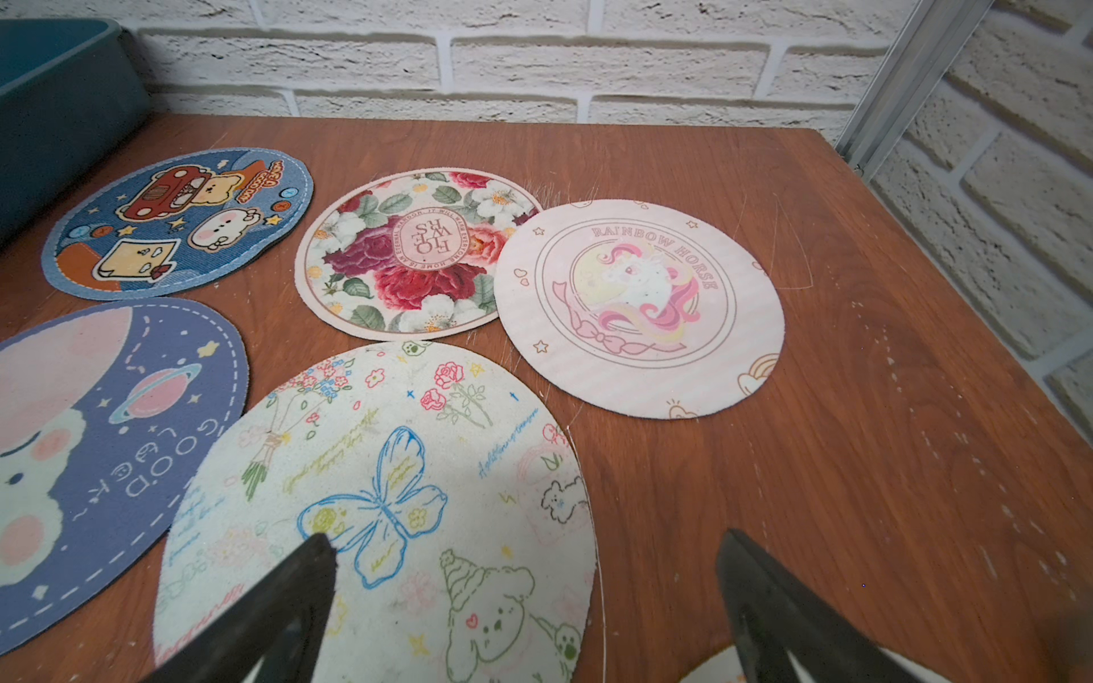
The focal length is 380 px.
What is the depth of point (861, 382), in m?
0.20
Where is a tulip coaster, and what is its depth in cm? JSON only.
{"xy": [396, 257], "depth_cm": 26.0}
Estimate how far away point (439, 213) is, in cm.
28.9
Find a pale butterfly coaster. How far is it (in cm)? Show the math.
Pixel: (404, 451)
Endpoints: (178, 507), (589, 514)
Apparent span = √((589 - 178)² + (514 - 507)²) = 411 px
Real span ≈ 17.7 cm
Distance = focal length · real span / apparent span = 380 · 17.7 / 411 = 16.4 cm
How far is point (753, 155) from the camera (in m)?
0.34
